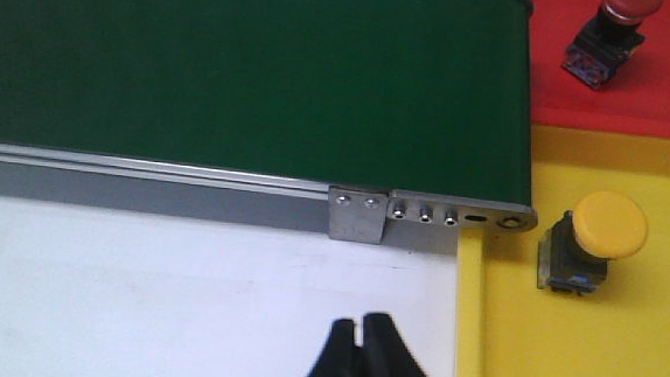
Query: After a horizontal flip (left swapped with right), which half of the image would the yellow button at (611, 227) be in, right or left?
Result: left
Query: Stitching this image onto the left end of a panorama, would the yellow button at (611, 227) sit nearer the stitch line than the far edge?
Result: yes
